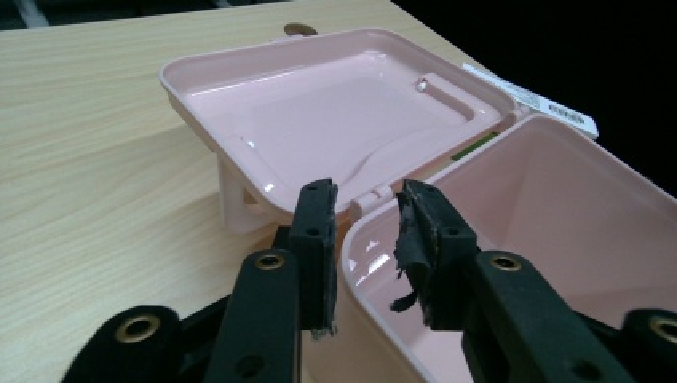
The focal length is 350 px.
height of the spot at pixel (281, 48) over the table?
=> 10.1cm
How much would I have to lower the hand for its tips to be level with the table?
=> 15.3cm
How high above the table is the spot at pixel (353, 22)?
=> 0.0cm
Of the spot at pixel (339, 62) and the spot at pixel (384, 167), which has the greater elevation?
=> the spot at pixel (384, 167)
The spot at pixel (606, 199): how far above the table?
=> 10.1cm
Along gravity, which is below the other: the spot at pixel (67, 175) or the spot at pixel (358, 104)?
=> the spot at pixel (67, 175)
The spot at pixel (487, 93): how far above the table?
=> 11.2cm
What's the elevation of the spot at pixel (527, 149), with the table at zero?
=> 10.0cm
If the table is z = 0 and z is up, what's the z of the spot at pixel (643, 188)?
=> 12.1cm
